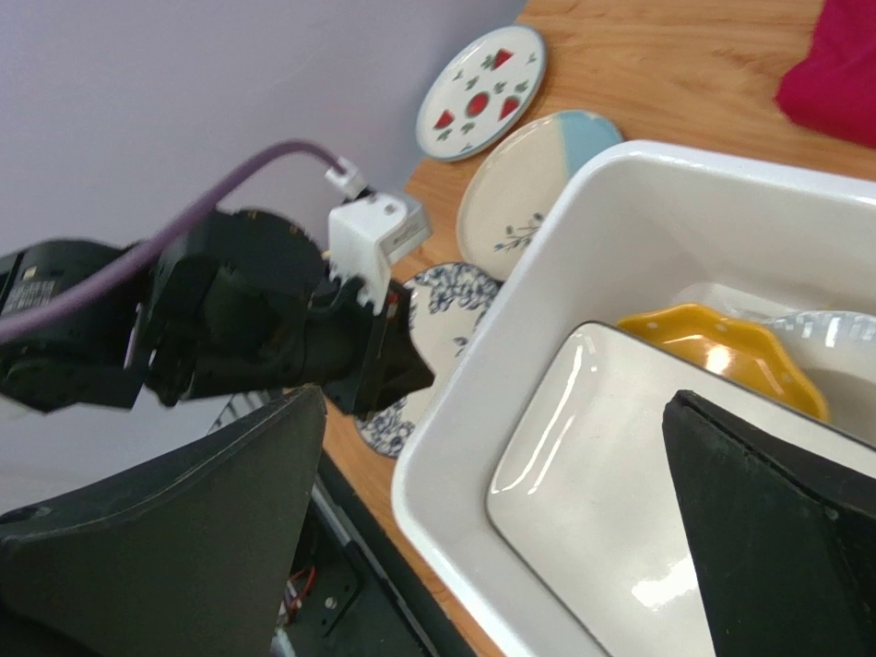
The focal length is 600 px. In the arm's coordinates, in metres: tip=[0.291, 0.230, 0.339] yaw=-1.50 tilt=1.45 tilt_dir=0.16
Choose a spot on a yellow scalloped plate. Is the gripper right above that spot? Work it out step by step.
Yellow scalloped plate: at (732, 347)
Spot straight below the gripper: (781, 571)
Offset right in the image ~ 0.022 m, after correcting for the viewing angle (in raw pixels, the point is left of the landing spot)
Offset up in the image ~ 0.107 m
Image right, in the arm's axes = (cos(yaw), sin(yaw)) = (cos(-1.50), sin(-1.50)) = (0.071, -0.997)
Image up, in the arm's axes = (-sin(yaw), cos(yaw)) = (0.997, 0.071)
Move = offset right * image right + offset up * image up = 0.022 * (0.071, -0.997) + 0.107 * (0.997, 0.071) = (0.108, -0.014) m
Goal = tip + move = (0.291, 0.230) + (0.108, -0.014) = (0.399, 0.216) m
Length of the move = sqrt(0.108**2 + (-0.014)**2) = 0.109 m
Lined up (within 0.02 m)? 0.109 >= 0.02, so no
